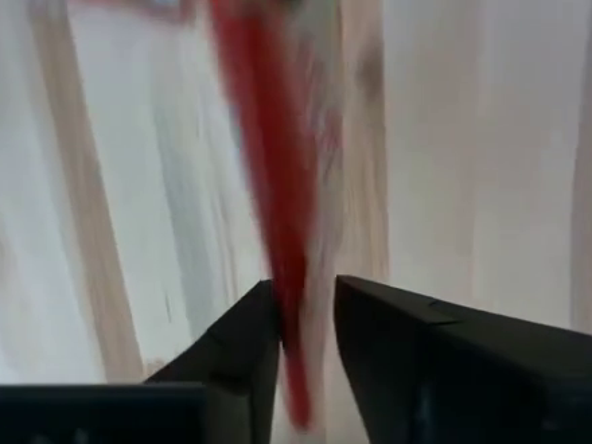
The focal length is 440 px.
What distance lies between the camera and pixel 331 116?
0.750 feet

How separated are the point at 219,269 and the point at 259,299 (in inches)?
7.13

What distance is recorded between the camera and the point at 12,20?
0.242m

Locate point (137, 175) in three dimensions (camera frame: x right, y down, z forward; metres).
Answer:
(-0.096, -0.028, 0.258)

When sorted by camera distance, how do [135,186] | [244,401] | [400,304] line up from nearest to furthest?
[244,401]
[400,304]
[135,186]

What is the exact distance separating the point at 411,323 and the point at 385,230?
16.9 cm

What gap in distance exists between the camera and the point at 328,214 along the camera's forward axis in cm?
24.5

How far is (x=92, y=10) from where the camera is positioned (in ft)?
0.763

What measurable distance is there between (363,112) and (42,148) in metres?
0.199

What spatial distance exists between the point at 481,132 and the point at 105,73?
0.673 ft

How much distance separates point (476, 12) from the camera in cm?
20.4

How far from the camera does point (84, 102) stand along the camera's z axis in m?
0.250

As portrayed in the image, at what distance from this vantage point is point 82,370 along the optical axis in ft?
1.031

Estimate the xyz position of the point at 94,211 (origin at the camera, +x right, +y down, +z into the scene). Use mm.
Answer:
(-129, -6, 271)

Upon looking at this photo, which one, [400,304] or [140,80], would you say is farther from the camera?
[140,80]

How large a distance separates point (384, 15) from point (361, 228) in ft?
0.352

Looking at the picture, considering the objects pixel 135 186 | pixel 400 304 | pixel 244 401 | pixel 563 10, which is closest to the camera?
pixel 244 401

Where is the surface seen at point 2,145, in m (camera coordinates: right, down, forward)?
(-0.192, -0.050, 0.269)

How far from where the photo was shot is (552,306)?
0.781 feet

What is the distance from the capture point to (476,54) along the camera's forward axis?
209 millimetres

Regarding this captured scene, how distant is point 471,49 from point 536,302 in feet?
0.442

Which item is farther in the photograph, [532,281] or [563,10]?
[532,281]

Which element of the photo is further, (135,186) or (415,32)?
(135,186)
